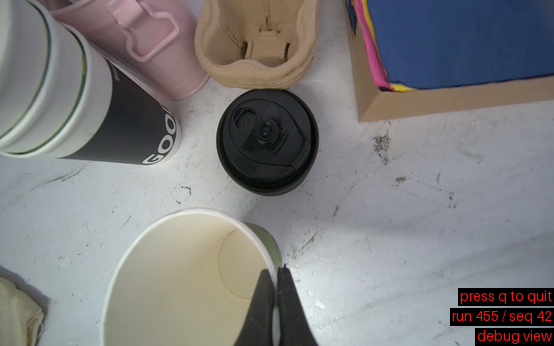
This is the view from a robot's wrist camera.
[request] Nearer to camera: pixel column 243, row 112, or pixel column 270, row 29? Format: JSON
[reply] {"estimate": "pixel column 243, row 112"}
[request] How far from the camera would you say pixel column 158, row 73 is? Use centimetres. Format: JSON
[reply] {"estimate_cm": 18.9}
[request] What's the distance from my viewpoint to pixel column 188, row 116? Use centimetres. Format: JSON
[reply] {"estimate_cm": 23.0}
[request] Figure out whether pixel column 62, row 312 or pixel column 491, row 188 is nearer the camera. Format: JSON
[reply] {"estimate": "pixel column 491, row 188"}
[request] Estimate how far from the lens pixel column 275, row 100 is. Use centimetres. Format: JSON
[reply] {"estimate_cm": 16.7}
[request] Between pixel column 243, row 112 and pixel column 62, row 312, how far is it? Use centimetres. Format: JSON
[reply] {"estimate_cm": 29.7}
